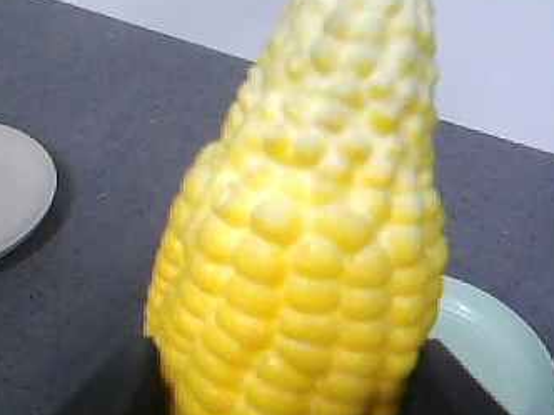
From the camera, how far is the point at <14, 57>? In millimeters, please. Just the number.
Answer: 907
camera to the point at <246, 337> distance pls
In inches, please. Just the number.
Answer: 3.9
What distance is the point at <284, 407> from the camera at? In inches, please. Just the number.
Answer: 3.9
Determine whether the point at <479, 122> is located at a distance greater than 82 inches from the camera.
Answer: no
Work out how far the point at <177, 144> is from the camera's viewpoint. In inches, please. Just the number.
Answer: 31.9
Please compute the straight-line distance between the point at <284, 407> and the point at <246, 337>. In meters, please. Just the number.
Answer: 0.010
